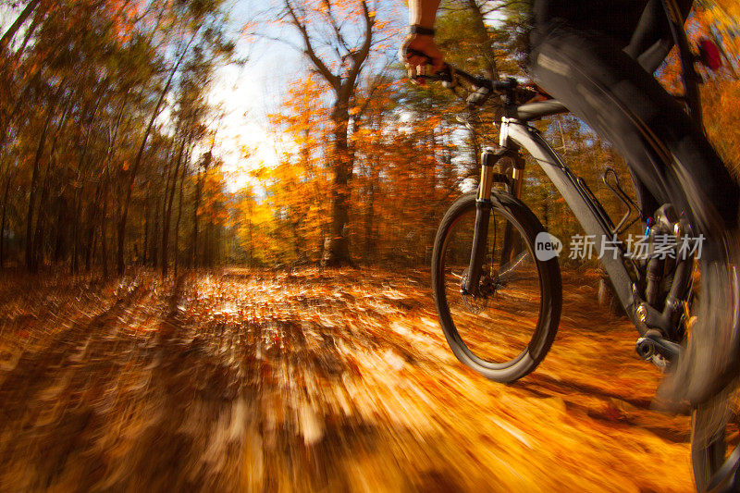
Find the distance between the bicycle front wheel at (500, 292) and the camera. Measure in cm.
About 142.4 centimeters.
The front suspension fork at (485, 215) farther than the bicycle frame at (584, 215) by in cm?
About 28.7 centimeters.
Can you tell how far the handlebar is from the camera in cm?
About 120.9 centimeters.
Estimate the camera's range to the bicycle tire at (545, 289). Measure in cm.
About 107.8 centimeters.
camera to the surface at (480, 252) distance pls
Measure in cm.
About 132.7 centimeters.
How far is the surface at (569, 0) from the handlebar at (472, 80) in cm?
About 39.7 centimeters.
